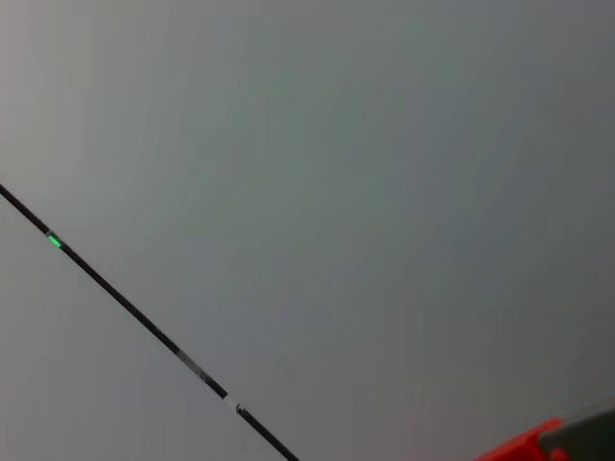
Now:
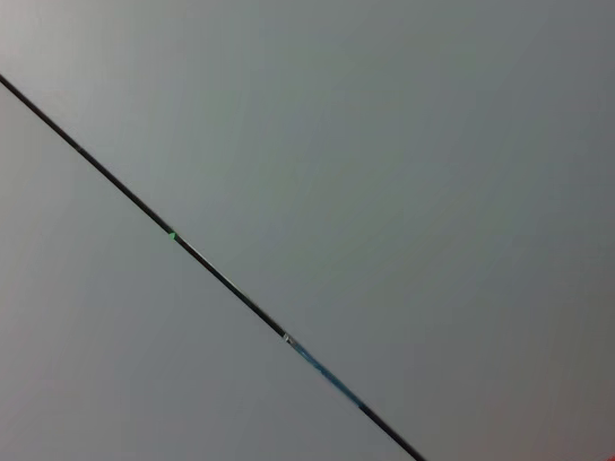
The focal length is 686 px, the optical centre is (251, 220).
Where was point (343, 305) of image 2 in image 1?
[219, 303]
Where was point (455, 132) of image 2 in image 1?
[337, 128]
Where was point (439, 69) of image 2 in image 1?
[323, 63]
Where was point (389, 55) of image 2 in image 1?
[274, 46]
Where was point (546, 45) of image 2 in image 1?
[427, 44]
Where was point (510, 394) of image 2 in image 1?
[382, 394]
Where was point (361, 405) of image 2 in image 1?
[235, 406]
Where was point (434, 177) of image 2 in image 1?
[315, 173]
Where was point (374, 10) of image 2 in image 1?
out of view
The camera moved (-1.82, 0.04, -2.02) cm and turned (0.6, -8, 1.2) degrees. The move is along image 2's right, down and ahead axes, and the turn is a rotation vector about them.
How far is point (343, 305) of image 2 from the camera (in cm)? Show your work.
In image 1: (219, 303)
Lens distortion: small
With the camera's turn undone = (219, 303) rotated by (-0.6, 8, -1.2) degrees = (317, 310)
Shift in x = 317 − 343 = -26 px
Pixels from centre = 317 − 251 = 66 px
Depth = (focal length × move right − pixels from centre × move ahead) ÷ shift = (686 × (-1.82) − 66 × (-2.02)) ÷ (-26) = (-1248.52 − (-133.32)) ÷ (-26) = -1115.2 ÷ (-26) = 42.9 cm
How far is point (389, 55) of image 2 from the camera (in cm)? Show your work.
In image 1: (274, 46)
Lens distortion: small
With the camera's turn undone = (274, 46) rotated by (-0.6, 8, -1.2) degrees = (367, 50)
Shift in x = 367 − 389 = -22 px
Pixels from centre = 367 − 251 = 116 px
Depth = (focal length × move right − pixels from centre × move ahead) ÷ shift = (686 × (-1.82) − 116 × (-2.02)) ÷ (-22) = (-1248.52 − (-234.32)) ÷ (-22) = -1014.2 ÷ (-22) = 46.1 cm
